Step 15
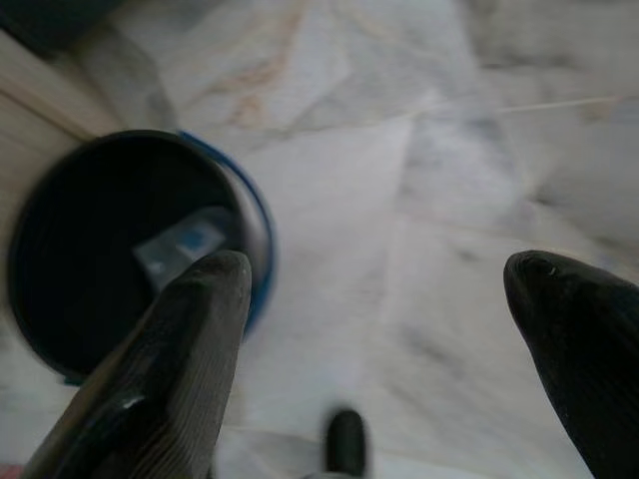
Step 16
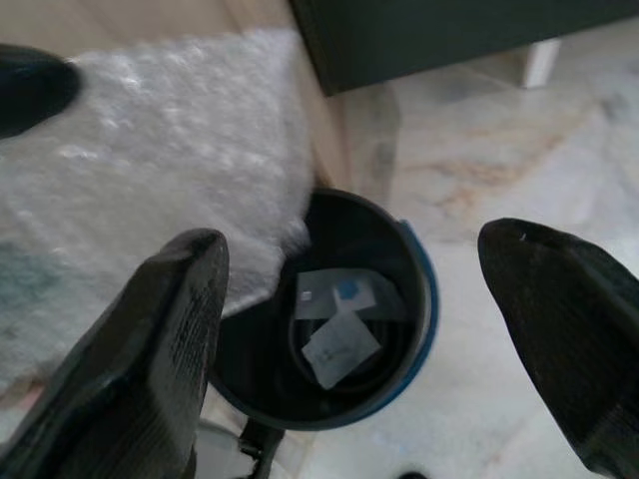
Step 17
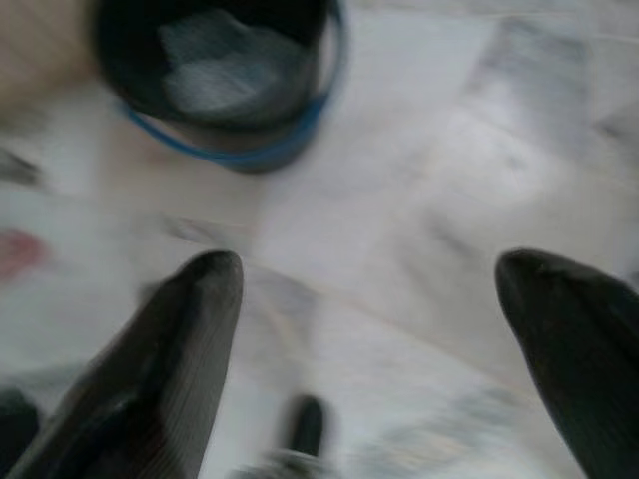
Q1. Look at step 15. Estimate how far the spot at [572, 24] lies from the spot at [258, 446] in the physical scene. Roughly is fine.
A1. 1040 mm

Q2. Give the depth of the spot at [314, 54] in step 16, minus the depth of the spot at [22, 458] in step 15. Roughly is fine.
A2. -128 mm

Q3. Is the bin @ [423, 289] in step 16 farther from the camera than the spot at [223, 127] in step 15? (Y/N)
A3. N

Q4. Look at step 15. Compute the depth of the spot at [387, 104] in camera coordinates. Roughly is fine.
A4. 740 mm

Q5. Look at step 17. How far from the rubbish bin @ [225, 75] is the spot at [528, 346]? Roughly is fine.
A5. 671 mm

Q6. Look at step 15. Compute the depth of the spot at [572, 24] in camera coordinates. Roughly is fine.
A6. 849 mm

